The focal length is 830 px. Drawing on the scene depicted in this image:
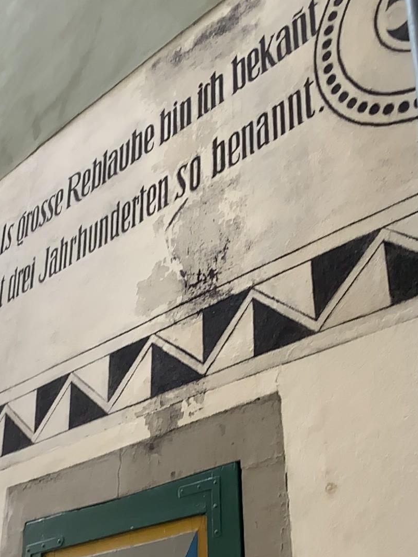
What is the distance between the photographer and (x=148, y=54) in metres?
3.09

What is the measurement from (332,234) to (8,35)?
9.76ft

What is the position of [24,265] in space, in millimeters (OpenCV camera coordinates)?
(-720, -52, 3222)

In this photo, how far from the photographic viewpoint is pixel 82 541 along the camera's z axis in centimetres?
239

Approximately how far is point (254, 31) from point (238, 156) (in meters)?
0.44

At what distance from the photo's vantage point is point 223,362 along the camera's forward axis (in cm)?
221

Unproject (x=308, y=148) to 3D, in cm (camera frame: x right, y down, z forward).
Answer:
(26, -34, 226)

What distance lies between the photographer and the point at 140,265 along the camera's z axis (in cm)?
264

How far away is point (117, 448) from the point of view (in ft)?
7.94

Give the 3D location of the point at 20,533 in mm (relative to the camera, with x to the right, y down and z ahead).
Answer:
(-619, 837, 2648)

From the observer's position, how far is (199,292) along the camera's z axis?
238 centimetres

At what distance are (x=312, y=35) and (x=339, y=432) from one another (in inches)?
46.7

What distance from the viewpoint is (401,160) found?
2.02 meters

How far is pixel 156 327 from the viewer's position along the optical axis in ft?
8.10

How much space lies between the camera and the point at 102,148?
306 centimetres

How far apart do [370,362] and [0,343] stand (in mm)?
1751
